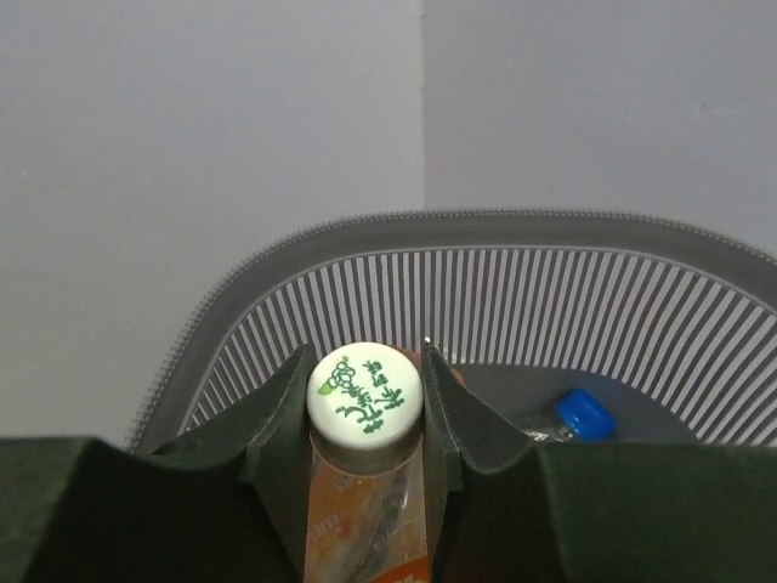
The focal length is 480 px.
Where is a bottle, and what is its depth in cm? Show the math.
Pixel: (578, 418)
Endpoints: (529, 416), (608, 414)
Size in pixels = √((608 − 529)² + (416 − 414)²) = 79 px
Actual size ≈ 4.2 cm
Distance = focal length × actual size / size in pixels = 480 × 4.2 / 79 = 25.5 cm
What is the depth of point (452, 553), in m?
0.075
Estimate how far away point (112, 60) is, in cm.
21.7
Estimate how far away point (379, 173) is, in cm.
39.6
